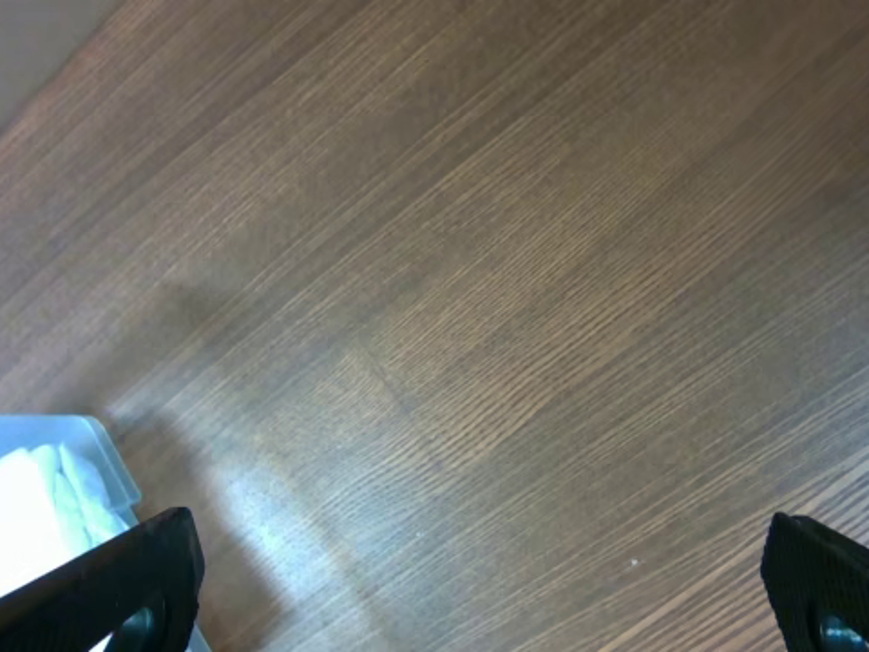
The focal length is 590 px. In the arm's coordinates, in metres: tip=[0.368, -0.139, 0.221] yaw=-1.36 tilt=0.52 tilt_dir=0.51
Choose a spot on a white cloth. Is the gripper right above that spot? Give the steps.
White cloth: pixel (4, 517)
Spot straight below the gripper: (569, 413)
Error right in the image ≈ -0.306 m
Error up in the image ≈ -0.058 m
Image right, in the arm's axes = (cos(yaw), sin(yaw)) = (cos(-1.36), sin(-1.36)) = (0.209, -0.978)
Image up, in the arm's axes = (-sin(yaw), cos(yaw)) = (0.978, 0.209)
Move = error right × image right + error up × image up = -0.306 × (0.209, -0.978) + (-0.058) × (0.978, 0.209) = (-0.121, 0.287) m
Goal = tip + move = (0.368, -0.139) + (-0.121, 0.287) = (0.247, 0.148) m
Length of the move = √((-0.121)² + 0.287²) = 0.311 m
Lined up (within 0.02 m)? 0.311 ≥ 0.02, so no
